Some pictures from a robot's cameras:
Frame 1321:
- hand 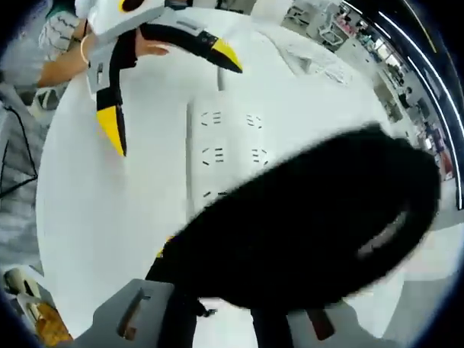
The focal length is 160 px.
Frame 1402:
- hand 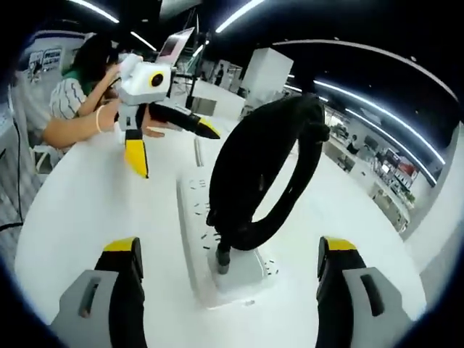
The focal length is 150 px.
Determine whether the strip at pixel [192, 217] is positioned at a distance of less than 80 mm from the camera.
no

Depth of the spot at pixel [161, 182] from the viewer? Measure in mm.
about 244 mm

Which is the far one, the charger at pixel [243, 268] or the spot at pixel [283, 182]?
the spot at pixel [283, 182]

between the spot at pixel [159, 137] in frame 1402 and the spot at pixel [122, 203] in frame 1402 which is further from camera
the spot at pixel [159, 137] in frame 1402

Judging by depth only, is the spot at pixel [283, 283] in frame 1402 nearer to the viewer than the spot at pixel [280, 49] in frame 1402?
yes

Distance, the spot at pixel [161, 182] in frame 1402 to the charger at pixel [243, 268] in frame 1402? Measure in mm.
about 188 mm

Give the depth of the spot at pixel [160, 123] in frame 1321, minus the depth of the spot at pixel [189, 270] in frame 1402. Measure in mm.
52 mm

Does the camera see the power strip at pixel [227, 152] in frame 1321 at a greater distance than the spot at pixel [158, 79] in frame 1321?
no

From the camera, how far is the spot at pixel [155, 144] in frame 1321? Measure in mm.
about 189 mm

